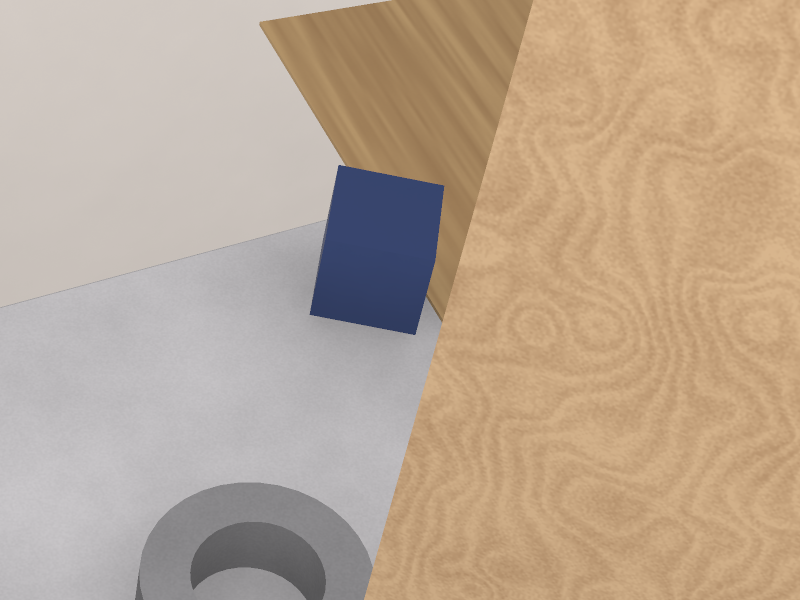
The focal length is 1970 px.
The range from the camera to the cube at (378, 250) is 20.7in.
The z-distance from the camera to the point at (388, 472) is 20.3in.
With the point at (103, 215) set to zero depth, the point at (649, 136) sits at -30.3in.
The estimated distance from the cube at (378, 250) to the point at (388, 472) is 2.3in.
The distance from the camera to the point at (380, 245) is 20.7in.
